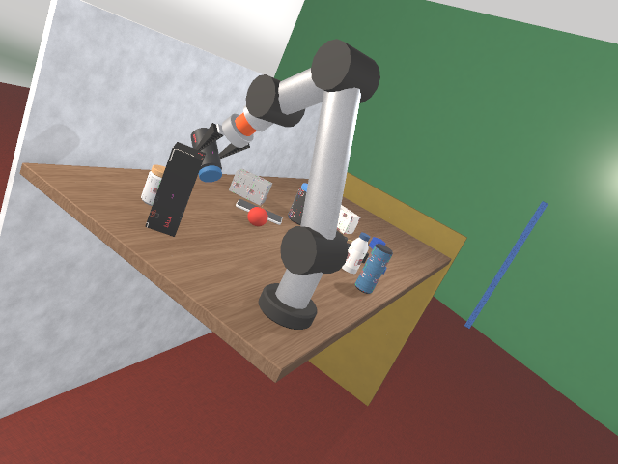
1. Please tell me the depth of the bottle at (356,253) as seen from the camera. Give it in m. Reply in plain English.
The bottle at (356,253) sits about 1.324 metres away.
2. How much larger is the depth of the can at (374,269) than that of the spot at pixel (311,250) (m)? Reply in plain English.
By about 0.366 metres.
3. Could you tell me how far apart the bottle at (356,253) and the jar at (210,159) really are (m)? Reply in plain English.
0.493 metres or so.
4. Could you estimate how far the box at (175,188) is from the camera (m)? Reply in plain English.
Its depth is about 1.020 metres.
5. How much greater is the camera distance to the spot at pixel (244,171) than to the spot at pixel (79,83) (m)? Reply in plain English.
The spot at pixel (244,171) is farther by 0.491 metres.
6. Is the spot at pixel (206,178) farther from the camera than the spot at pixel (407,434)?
no
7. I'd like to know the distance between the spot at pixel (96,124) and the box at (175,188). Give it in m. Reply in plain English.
0.351 metres
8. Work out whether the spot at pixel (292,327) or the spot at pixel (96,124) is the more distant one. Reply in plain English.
The farther one is the spot at pixel (96,124).
